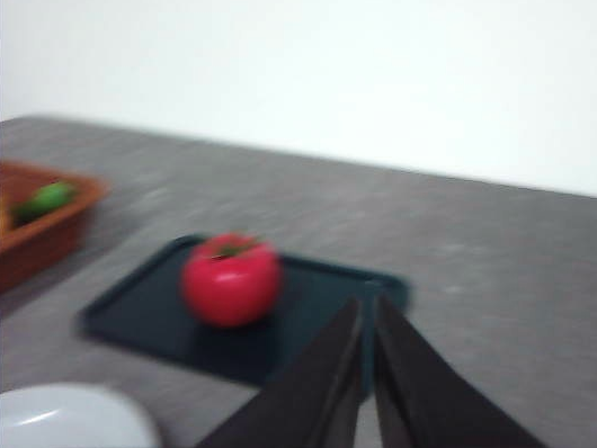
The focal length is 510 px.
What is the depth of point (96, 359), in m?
0.408
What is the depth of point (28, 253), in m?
0.481
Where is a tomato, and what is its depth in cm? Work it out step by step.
Location: (230, 278)
Edges: (180, 280), (279, 280)
Apparent size = 279 - 180 = 99 px
Real size ≈ 8.1 cm
Distance from the camera = focal length * real size / apparent size = 510 * 8.1 / 99 = 41.7 cm
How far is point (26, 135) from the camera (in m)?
0.854
